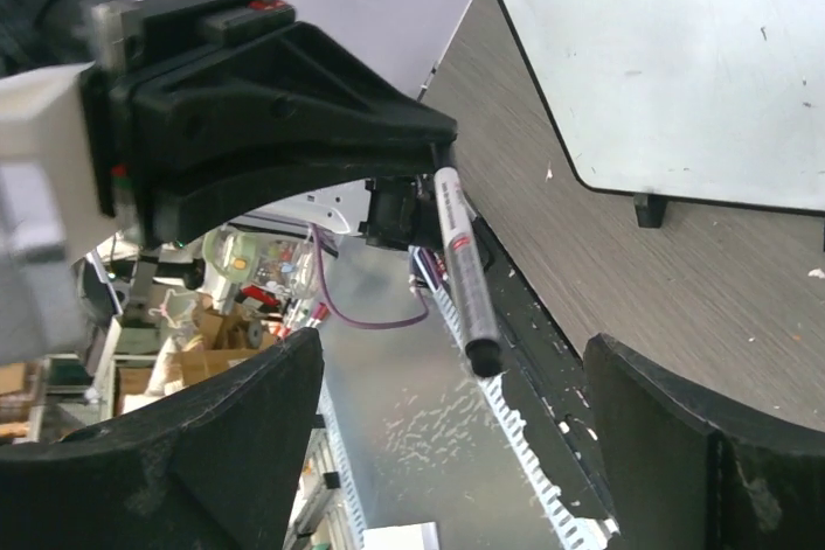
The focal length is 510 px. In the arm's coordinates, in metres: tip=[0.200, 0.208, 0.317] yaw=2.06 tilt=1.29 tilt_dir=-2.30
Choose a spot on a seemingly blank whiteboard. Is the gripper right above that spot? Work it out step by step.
Seemingly blank whiteboard: pixel (763, 97)
Going straight down, the gripper lands at: (803, 374)
Offset right in the picture ≈ 0.033 m (as if seen from straight overhead; perspective puts the point's pixel left of the landing spot)
Offset up in the picture ≈ 0.157 m
Picture right, in the arm's axes = (cos(yaw), sin(yaw)) = (cos(2.06), sin(2.06)) = (-0.470, 0.883)
Picture up, in the arm's axes = (-sin(yaw), cos(yaw)) = (-0.883, -0.470)
Move = offset right × picture right + offset up × picture up = 0.033 × (-0.470, 0.883) + 0.157 × (-0.883, -0.470) = (-0.154, -0.045) m
Target = tip + move = (0.200, 0.208) + (-0.154, -0.045) = (0.046, 0.163) m
Length of the move = √((-0.154)² + (-0.045)²) = 0.160 m
Lined up (within 0.02 m)? 0.160 ≥ 0.02, so no
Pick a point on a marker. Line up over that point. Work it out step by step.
Marker: pixel (464, 243)
Going straight down, the gripper lands at: (803, 374)
Offset right in the picture ≈ -0.003 m
Offset up in the picture ≈ 0.032 m
Picture right, in the arm's axes = (cos(yaw), sin(yaw)) = (cos(2.06), sin(2.06)) = (-0.470, 0.883)
Picture up, in the arm's axes = (-sin(yaw), cos(yaw)) = (-0.883, -0.470)
Move = offset right × picture right + offset up × picture up = -0.003 × (-0.470, 0.883) + 0.032 × (-0.883, -0.470) = (-0.027, -0.018) m
Target = tip + move = (0.200, 0.208) + (-0.027, -0.018) = (0.173, 0.190) m
Length of the move = √((-0.027)² + (-0.018)²) = 0.032 m
Lined up already (within 0.02 m)? 0.032 ≥ 0.02, so no
